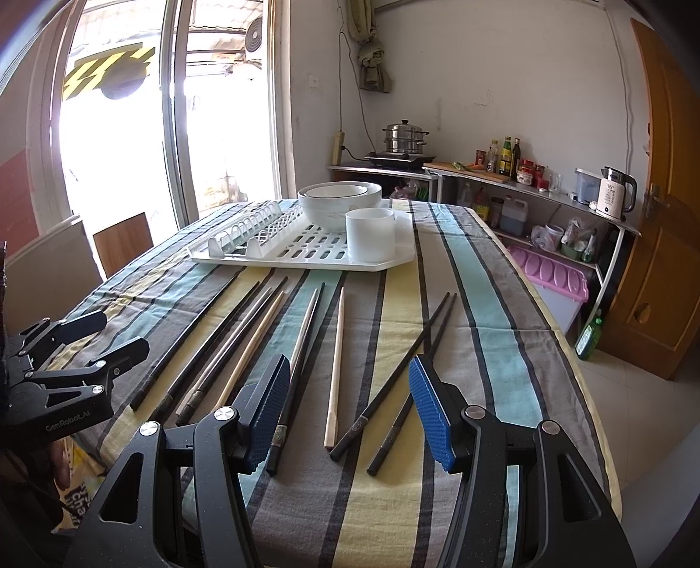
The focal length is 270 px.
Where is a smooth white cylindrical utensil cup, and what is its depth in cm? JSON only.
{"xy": [370, 227], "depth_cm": 33.8}
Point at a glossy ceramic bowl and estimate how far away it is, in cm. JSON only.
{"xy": [324, 212], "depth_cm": 43.0}
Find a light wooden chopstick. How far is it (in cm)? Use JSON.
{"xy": [331, 423], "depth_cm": 17.6}
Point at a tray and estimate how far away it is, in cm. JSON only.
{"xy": [285, 235], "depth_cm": 46.9}
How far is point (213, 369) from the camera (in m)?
0.215
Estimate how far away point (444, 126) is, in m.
1.461
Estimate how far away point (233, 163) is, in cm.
240.1
